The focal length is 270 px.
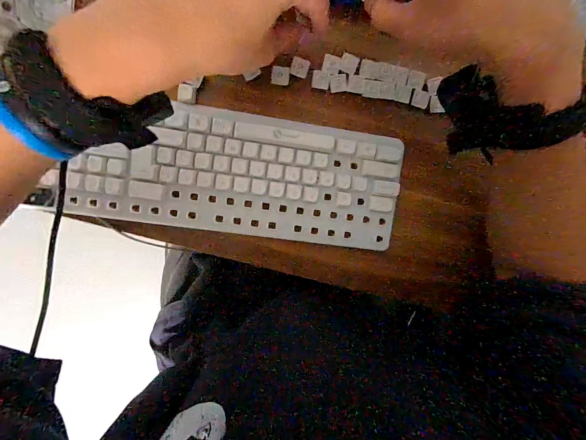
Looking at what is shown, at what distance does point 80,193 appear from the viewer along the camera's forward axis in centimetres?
27.2

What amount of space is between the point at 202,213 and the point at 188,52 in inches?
6.30

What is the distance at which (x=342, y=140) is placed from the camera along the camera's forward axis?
0.962ft

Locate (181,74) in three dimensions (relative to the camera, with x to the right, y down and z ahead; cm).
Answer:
(-6.9, -9.0, 16.7)

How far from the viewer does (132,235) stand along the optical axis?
301 mm

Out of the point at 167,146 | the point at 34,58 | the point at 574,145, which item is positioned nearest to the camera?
the point at 34,58

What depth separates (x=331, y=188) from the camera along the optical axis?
0.297m

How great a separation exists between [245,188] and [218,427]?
0.714 ft

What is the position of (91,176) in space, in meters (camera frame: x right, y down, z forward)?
(-0.202, -0.043, 0.269)

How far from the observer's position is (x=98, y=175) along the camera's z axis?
27.0 centimetres

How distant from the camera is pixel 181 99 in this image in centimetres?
27.4

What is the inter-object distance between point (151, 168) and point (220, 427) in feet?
0.814

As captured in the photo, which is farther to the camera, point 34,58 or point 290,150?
point 290,150

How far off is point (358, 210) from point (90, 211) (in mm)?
283

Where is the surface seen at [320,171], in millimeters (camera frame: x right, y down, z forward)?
(30, -53, 294)

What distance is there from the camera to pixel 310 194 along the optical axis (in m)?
0.296

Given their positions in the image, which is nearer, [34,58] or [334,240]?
[34,58]

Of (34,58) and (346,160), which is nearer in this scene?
(34,58)

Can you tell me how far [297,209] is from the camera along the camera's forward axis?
296 mm

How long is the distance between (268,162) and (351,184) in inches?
3.75

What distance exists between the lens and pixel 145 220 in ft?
0.938

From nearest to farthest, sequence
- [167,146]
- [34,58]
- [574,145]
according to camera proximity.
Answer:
[34,58] < [167,146] < [574,145]

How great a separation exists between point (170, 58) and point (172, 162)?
13.6 cm
